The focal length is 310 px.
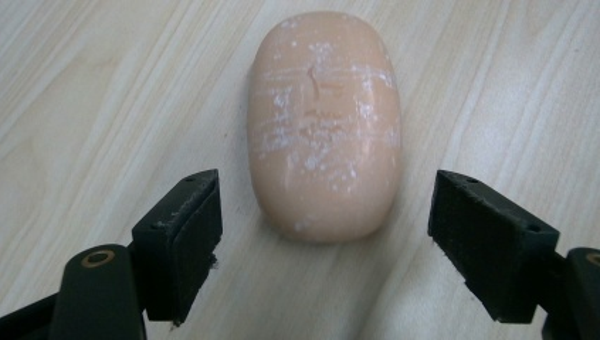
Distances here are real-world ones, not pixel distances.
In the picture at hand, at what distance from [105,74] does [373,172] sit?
13.3cm

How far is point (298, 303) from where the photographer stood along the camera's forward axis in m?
0.12

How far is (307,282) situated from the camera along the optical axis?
124mm

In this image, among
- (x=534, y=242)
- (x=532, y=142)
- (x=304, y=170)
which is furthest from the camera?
(x=532, y=142)

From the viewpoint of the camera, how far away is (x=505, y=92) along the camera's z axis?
0.13 meters

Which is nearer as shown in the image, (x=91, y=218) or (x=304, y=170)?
(x=304, y=170)

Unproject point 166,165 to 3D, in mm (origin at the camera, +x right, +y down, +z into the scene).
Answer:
(-59, -2, 136)

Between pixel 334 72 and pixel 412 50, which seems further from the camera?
pixel 412 50

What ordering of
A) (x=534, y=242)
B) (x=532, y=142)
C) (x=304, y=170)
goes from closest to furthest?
(x=534, y=242)
(x=304, y=170)
(x=532, y=142)

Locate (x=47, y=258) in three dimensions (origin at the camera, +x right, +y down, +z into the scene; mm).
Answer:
(-108, 38, 131)

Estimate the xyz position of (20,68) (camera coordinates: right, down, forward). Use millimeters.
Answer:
(-136, -49, 148)

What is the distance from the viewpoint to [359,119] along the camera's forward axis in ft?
0.35

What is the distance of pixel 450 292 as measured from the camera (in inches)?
4.74

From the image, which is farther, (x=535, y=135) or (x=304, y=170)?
(x=535, y=135)

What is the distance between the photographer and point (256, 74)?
0.12m

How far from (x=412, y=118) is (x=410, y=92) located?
1.2 centimetres

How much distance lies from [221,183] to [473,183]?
0.10 m

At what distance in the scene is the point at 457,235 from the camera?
3.27 inches

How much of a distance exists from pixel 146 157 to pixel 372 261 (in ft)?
0.35

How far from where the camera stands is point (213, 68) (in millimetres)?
143

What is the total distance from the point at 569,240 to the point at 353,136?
0.323ft

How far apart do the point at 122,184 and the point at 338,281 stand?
10.2 cm

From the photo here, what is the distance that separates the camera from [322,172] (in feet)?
0.34
